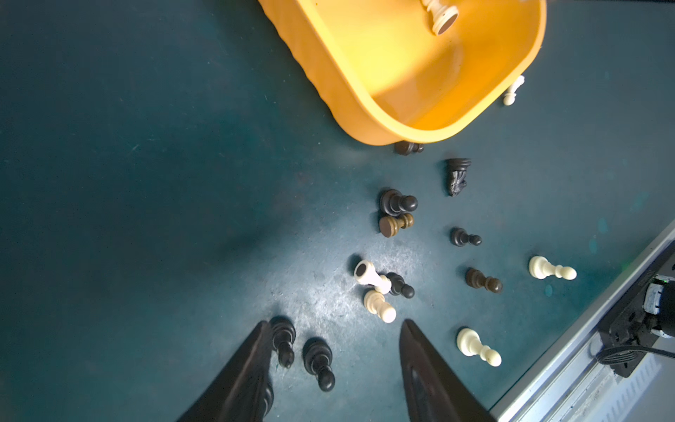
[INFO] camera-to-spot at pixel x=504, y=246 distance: 23.2 centimeters
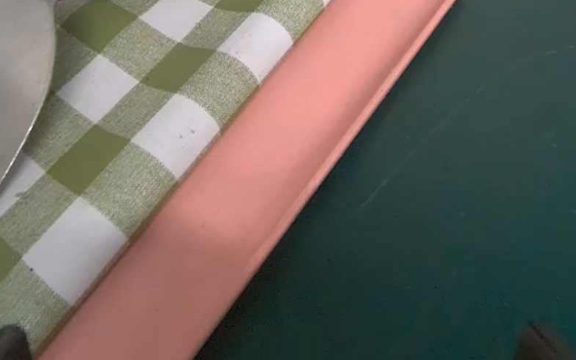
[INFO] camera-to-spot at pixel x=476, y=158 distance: 18.9 centimeters
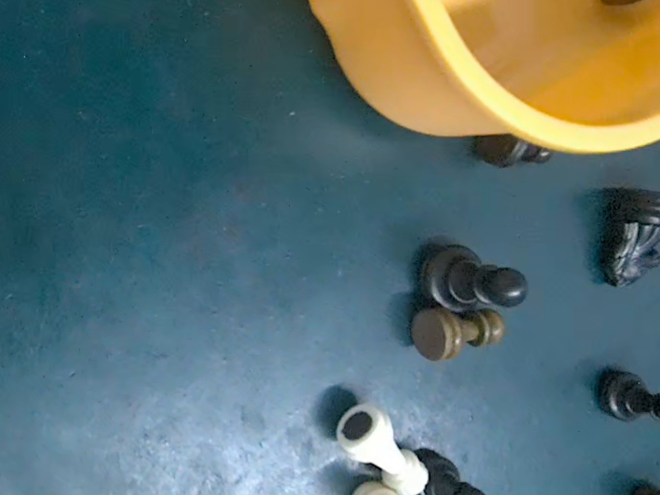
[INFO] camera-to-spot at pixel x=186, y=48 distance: 19.8 centimeters
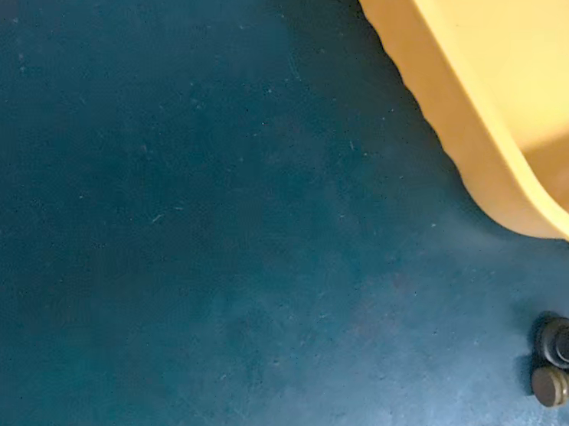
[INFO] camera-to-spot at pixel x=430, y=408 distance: 20.7 centimeters
